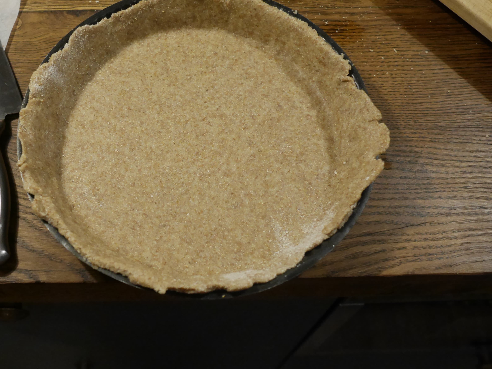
- Distance (the dark metal pie pan seen at (308, 255), pixel (295, 42)): 19.1 cm.
- the wholemeal pastry dough seen at (198, 140) / pixel (285, 150) distance: 7.4 cm.
- range to the dark metal pie pan seen at (308, 255): 39.4 cm.
- measured depth of the wholemeal pastry dough seen at (198, 140): 46.9 cm.
- distance from pixel (332, 150) to pixel (142, 8): 20.6 cm.
- camera-to-pixel (295, 42) distance: 48.2 cm.
